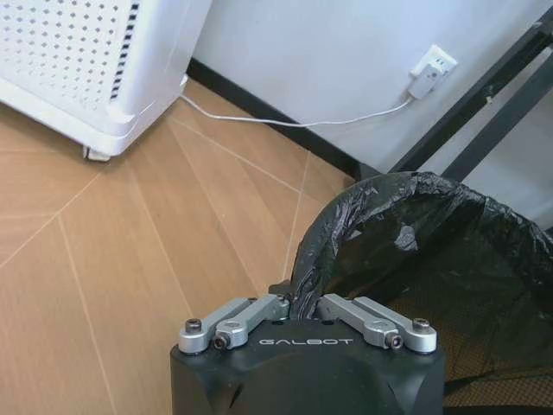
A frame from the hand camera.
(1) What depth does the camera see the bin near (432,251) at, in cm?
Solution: About 28.5 cm from the camera.
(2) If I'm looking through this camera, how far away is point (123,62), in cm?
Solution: 49.7 cm or so.
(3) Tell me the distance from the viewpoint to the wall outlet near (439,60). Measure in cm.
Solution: I'd estimate 87.5 cm.
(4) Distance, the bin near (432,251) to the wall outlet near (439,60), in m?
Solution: 0.782 m or so.
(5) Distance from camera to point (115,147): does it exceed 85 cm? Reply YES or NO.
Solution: NO
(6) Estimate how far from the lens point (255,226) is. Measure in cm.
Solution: The depth is 75.2 cm.
